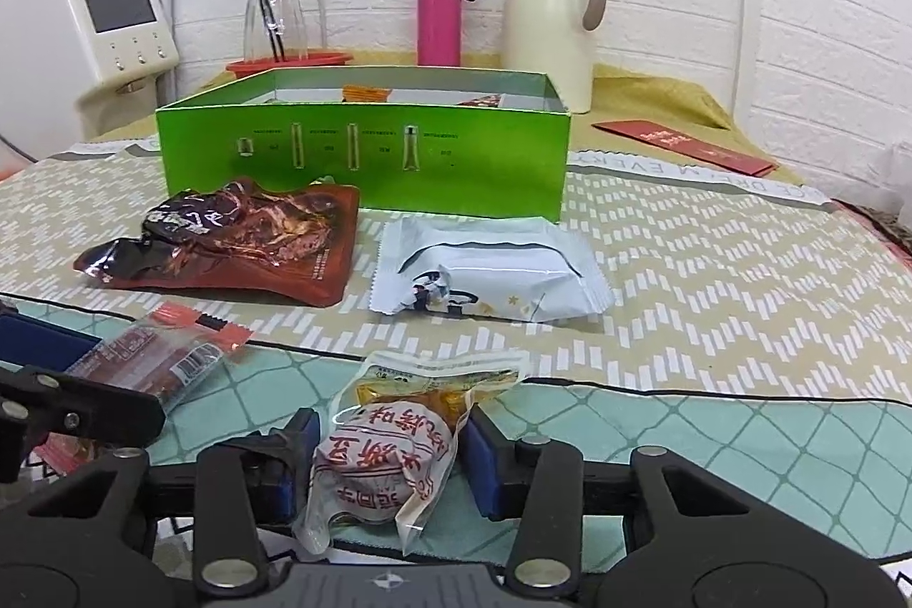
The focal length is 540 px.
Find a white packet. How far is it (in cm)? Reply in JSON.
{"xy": [528, 270], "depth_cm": 21.9}
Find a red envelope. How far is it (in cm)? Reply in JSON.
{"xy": [644, 131], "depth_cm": 56.1}
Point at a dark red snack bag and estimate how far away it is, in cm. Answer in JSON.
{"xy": [246, 237], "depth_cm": 27.7}
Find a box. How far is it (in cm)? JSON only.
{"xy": [413, 150], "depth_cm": 31.5}
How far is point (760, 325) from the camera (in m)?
0.22
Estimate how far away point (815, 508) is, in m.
0.12
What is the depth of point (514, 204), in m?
0.32
